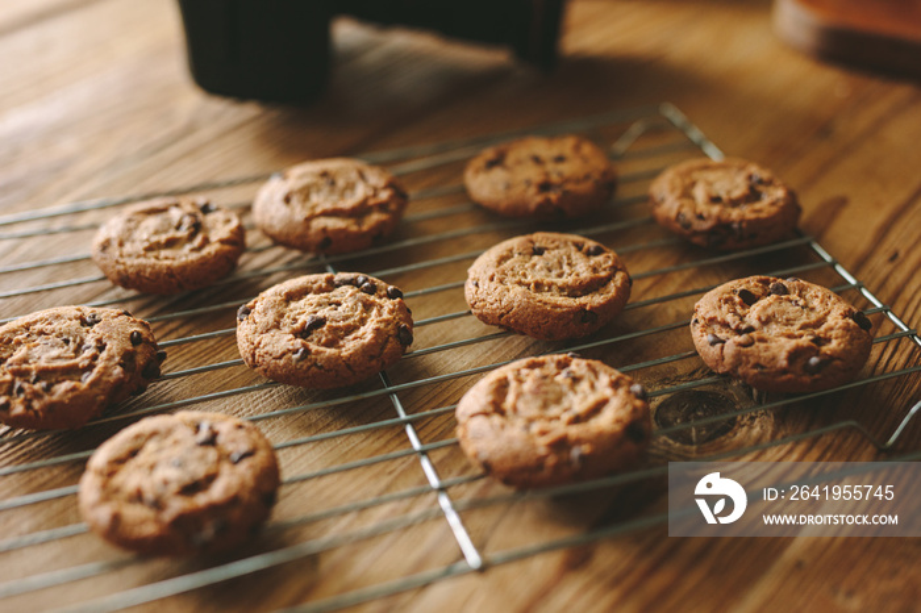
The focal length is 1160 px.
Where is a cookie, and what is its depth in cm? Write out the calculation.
Location: (179, 483)
Edges: (79, 499), (276, 470)
Span in the image = √((276 - 79)² + (499 - 470)²) = 199 px
True span ≈ 6.0 cm
Distance = focal length · true span / span in the image = 1160 · 6.0 / 199 = 35.0 cm
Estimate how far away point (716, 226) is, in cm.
46.1
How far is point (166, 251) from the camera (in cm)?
44.5
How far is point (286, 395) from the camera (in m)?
0.407
